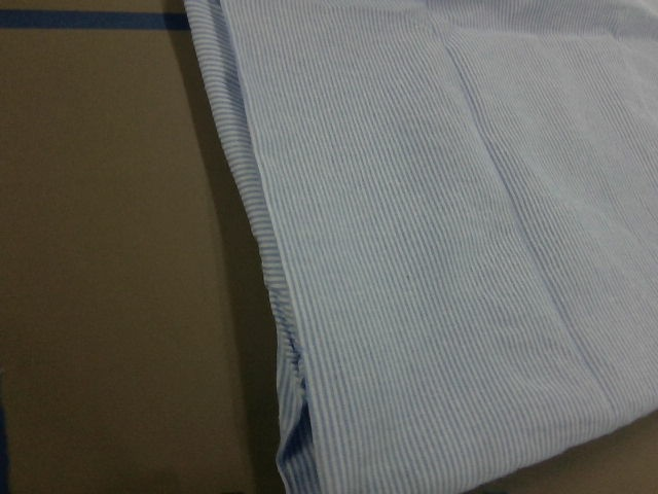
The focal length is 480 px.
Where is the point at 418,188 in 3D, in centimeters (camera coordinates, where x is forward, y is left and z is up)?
(21.3, -4.0, 2.7)

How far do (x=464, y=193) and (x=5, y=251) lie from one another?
0.605 feet

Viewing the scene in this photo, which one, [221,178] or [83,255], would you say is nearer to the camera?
[83,255]

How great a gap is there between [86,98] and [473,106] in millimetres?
180

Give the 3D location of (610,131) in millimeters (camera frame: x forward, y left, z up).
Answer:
(281, -165, 70)

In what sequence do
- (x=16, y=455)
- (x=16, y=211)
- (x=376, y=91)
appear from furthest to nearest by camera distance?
(x=376, y=91) > (x=16, y=211) > (x=16, y=455)

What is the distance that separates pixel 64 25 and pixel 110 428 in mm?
169

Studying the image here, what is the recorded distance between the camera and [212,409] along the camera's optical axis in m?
0.172

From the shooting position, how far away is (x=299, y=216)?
0.635 ft

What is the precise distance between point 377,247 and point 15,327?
0.133 metres

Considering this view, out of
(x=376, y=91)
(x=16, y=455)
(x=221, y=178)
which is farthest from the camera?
(x=376, y=91)

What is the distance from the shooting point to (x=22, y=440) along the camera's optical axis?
0.148 metres

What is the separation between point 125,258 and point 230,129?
0.069 meters

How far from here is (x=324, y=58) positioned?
0.743 ft

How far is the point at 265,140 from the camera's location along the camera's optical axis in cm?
20.2

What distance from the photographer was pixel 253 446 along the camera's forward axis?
170 mm

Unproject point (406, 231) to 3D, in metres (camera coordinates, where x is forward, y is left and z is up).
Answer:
(0.203, -0.033, 0.008)

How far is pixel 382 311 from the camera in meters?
0.187

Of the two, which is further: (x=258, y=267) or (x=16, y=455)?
(x=258, y=267)

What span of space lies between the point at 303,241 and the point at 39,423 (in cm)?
10.8

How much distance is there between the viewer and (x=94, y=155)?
190mm

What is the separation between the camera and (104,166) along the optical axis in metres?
0.190

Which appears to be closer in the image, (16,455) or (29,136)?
(16,455)
